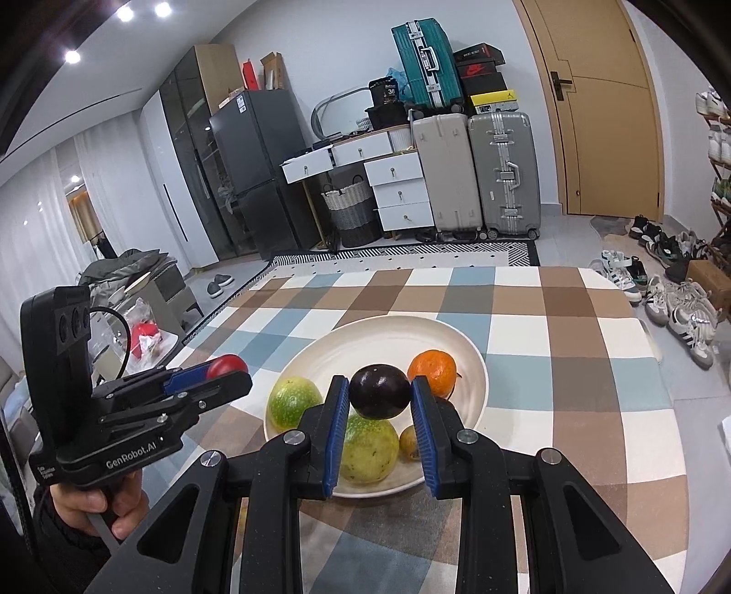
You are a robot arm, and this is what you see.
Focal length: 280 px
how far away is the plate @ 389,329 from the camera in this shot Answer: about 15.5 inches
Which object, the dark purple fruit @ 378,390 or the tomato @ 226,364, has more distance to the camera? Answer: the tomato
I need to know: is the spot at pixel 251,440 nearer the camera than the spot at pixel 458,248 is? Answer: yes
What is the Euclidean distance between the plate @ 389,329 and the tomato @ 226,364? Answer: about 10.2 inches
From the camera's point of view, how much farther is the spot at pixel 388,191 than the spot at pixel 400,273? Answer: about 59.3 inches
